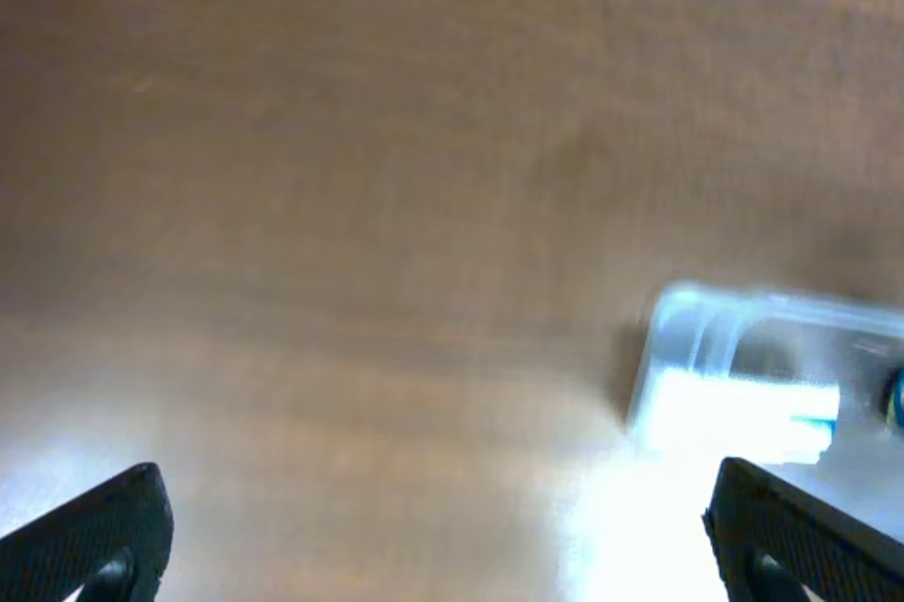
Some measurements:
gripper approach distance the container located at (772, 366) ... 10.2 inches
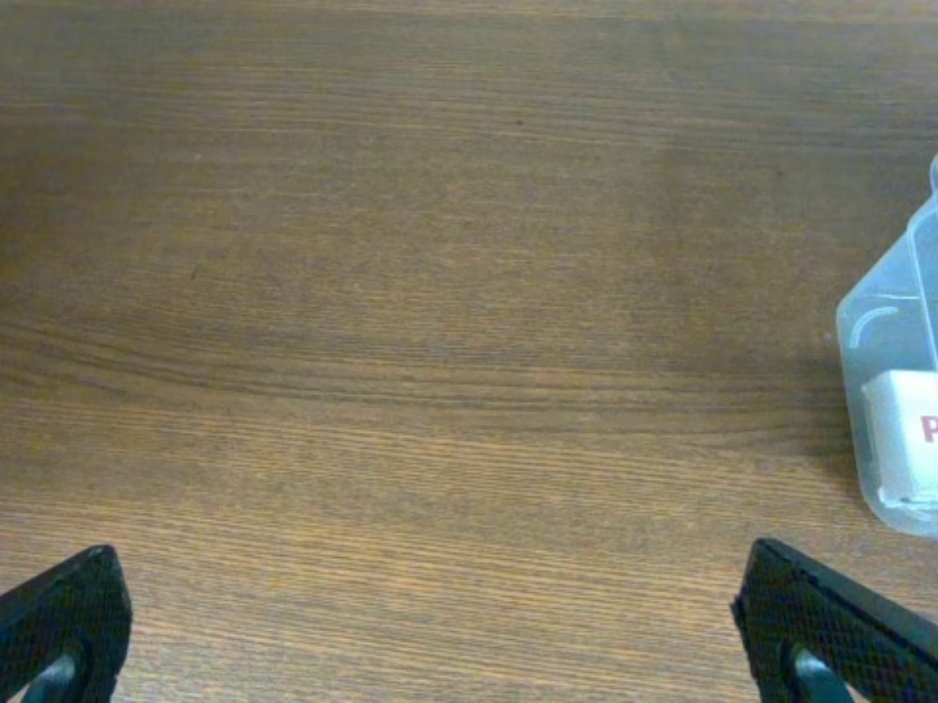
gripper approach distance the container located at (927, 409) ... 5.8 inches
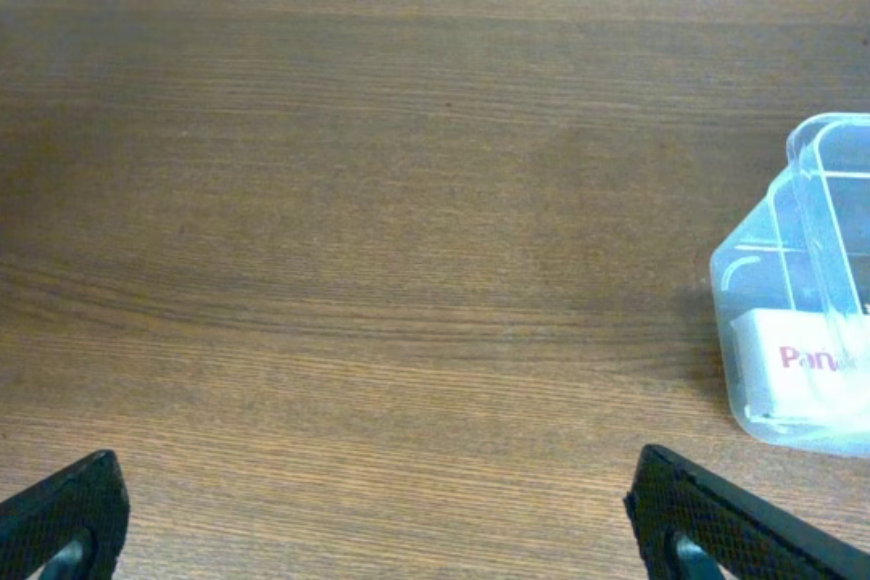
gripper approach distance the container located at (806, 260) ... 5.6 inches
